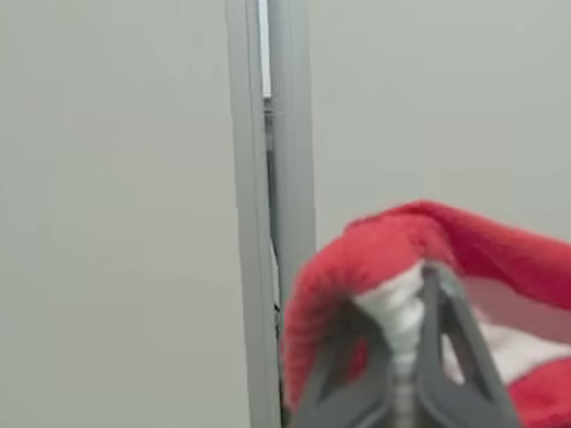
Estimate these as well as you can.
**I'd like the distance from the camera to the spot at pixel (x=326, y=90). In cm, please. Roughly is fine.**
70

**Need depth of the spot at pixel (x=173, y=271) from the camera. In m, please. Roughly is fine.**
0.67

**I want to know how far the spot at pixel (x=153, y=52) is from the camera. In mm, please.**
658

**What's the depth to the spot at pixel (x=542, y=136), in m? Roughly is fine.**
0.77

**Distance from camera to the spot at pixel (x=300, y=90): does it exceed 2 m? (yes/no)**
no

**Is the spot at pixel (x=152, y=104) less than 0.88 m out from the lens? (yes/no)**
yes

